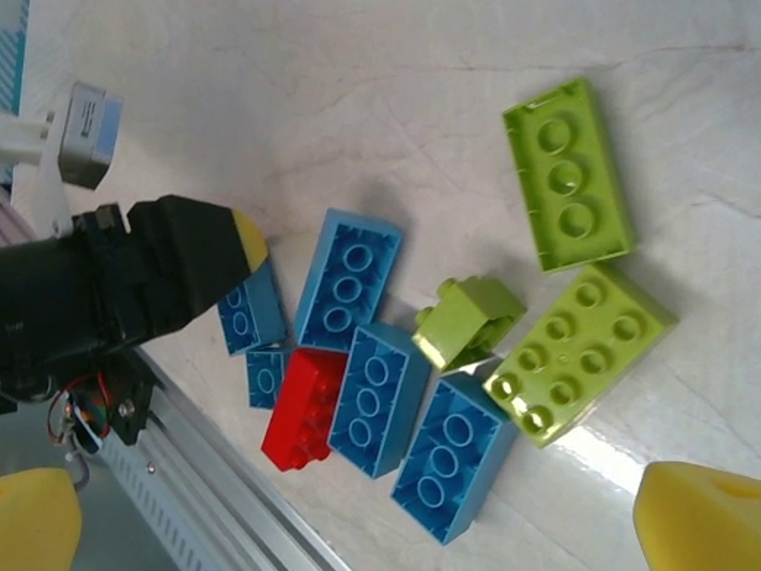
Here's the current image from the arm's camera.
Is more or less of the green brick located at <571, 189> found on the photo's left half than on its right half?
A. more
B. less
B
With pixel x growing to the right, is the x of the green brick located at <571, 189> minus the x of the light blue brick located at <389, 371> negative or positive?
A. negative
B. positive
B
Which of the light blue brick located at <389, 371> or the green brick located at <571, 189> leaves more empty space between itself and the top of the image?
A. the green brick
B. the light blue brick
B
